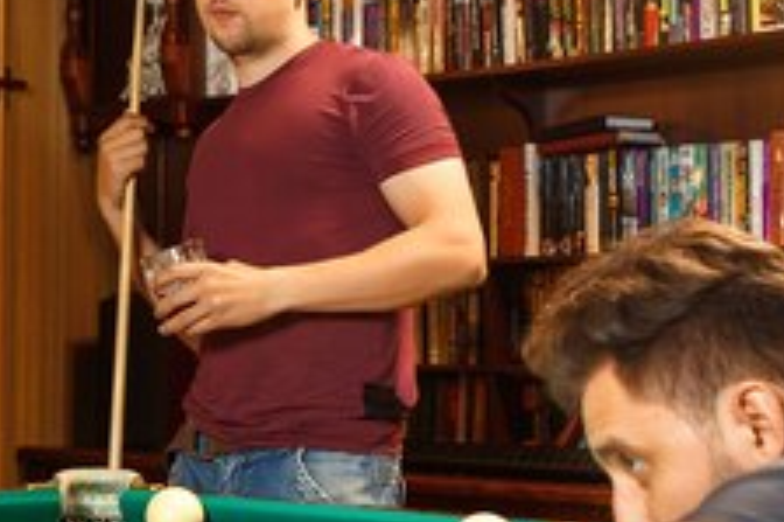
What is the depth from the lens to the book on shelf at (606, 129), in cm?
445.3
